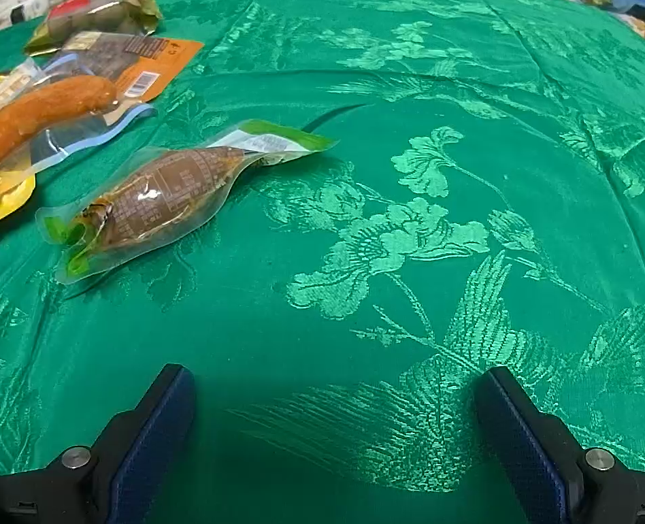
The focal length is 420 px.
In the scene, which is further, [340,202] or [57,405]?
[340,202]

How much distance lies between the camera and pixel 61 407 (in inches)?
4.29

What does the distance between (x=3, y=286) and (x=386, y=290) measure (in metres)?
0.154

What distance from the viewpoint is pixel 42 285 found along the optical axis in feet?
0.455

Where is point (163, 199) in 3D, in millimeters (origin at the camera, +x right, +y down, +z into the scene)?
(-57, -22, 142)

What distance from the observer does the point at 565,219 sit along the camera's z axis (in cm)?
15.3

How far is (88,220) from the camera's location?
133mm

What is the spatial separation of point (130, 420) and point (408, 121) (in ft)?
0.585

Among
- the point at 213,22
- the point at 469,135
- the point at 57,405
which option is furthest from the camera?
the point at 213,22

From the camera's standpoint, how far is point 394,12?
315 millimetres

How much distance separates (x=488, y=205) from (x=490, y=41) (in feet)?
0.655

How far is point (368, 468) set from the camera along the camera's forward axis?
100mm

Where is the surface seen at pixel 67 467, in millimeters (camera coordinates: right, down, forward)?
(-51, 41, 64)

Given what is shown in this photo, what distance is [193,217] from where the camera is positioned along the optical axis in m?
0.149

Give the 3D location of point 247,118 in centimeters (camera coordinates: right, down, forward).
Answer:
(-3.9, -7.4, 20.5)

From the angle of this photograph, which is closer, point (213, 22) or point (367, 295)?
point (367, 295)

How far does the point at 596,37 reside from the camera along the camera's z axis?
0.315 meters

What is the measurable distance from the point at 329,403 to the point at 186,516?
0.051m

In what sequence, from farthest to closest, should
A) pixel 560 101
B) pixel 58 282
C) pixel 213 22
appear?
pixel 213 22 > pixel 560 101 > pixel 58 282

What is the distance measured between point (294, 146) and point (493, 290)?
0.328ft

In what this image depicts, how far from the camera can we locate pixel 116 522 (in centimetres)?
5.8

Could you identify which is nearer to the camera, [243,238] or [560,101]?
[243,238]

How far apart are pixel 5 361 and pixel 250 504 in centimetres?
10.3
